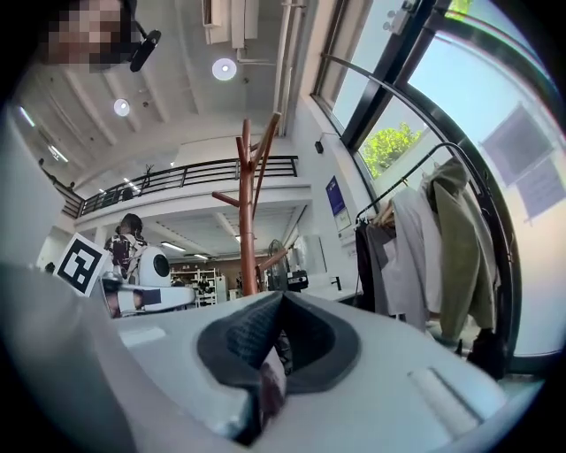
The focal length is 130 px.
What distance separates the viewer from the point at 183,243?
3.842m

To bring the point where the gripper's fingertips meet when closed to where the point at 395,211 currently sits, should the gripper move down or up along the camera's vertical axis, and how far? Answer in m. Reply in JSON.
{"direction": "up", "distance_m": 0.138}

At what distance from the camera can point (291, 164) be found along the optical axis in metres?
2.841

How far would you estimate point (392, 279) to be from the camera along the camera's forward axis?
0.662m

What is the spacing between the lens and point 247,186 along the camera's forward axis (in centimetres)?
33.7

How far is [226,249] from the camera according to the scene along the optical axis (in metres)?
4.652

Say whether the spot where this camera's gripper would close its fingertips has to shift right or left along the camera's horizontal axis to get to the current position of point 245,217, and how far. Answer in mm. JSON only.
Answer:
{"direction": "left", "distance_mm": 86}

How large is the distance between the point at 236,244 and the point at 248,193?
4.721 meters

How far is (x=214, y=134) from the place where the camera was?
3.042 m

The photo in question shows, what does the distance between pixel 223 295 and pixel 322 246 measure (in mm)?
3608

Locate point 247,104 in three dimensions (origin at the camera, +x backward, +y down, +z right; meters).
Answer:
(-2.812, -3.341, -1.027)

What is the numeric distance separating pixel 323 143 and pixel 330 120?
1.888 ft

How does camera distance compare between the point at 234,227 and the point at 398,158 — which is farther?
the point at 234,227

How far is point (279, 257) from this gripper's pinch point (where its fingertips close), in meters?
0.192

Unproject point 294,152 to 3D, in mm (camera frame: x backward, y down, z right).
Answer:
(-2980, -1811, 241)

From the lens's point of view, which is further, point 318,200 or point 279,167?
point 279,167

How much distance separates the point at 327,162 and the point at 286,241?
3293 mm

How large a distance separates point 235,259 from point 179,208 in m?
2.677

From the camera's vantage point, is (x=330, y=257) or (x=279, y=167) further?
(x=279, y=167)

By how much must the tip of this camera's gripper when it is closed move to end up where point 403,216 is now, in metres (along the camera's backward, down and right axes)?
(-0.436, -0.110, 0.605)

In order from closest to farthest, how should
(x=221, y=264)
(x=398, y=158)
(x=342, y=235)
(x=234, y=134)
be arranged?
(x=398, y=158), (x=342, y=235), (x=234, y=134), (x=221, y=264)

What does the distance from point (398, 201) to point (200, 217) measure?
11.522ft

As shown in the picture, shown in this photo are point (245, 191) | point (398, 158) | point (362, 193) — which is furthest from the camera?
point (362, 193)

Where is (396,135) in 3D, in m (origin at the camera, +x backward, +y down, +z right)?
(-0.869, -0.844, 1.026)

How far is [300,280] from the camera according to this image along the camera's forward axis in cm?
102.2

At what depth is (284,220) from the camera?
3.844m

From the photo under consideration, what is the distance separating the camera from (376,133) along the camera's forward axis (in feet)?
3.603
